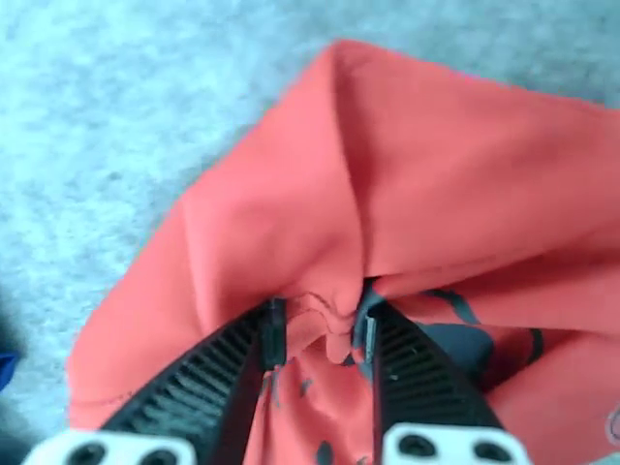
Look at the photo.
The point at (x=539, y=98) or the point at (x=155, y=254), which one's closer? Answer: point at (x=539, y=98)
Could you tell me how far apart the point at (x=155, y=254) and the point at (x=539, y=98) really are in inches? Answer: 4.1
Estimate the distance from the camera to the point at (x=251, y=50). Use inches. Answer: 3.9
Is the distance from the camera to the point at (x=441, y=371) smaller than the distance from the camera to the point at (x=386, y=292)? Write 1 for yes and 0 for no. Answer: 1
Determine whether the point at (x=504, y=171) is located at a distance greater than 2 inches from the camera. Write 1 for yes and 0 for no. Answer: 1
How far away from the viewer does the point at (x=164, y=140) sit in inches? Answer: 4.4
how far between the point at (x=386, y=292) and the point at (x=251, y=50)
Use inches. Answer: 2.7
